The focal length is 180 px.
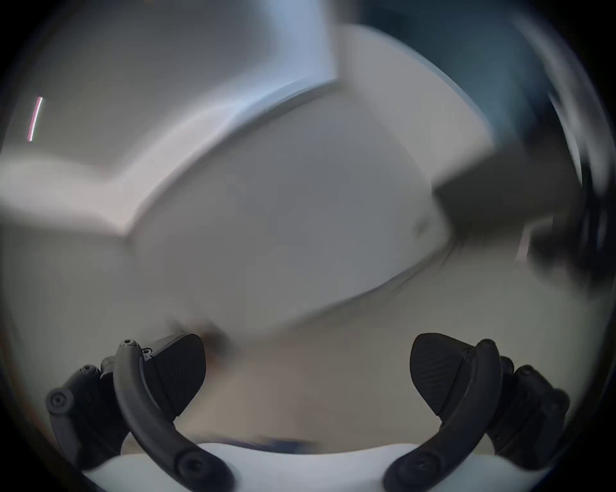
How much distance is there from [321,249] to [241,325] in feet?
3.293

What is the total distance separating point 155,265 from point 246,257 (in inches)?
47.78

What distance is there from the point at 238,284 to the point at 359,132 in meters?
1.774

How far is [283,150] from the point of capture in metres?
1.507

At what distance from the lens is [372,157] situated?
1426 millimetres

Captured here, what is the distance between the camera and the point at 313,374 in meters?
0.632

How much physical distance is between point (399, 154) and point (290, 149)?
39.56 inches

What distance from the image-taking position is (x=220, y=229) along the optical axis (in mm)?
1535

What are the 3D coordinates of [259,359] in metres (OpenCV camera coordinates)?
(-0.292, 0.674, 0.925)

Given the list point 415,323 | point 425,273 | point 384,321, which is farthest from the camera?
point 425,273

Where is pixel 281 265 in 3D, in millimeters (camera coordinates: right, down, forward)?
(-222, 156, 1477)

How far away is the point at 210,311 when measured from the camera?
4.983ft

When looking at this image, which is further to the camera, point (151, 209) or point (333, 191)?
point (151, 209)

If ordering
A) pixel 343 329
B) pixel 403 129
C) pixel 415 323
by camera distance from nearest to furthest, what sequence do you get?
pixel 415 323 < pixel 343 329 < pixel 403 129

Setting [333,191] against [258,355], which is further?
[333,191]

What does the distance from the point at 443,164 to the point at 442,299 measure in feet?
3.578

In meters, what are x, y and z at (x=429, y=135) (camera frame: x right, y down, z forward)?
(0.965, -0.882, 1.062)

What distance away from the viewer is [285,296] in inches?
57.79

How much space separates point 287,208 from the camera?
1.485 meters

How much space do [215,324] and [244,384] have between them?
1.024 metres

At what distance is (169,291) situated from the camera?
5.115 ft

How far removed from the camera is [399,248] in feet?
4.560

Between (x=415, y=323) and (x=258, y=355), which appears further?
(x=258, y=355)
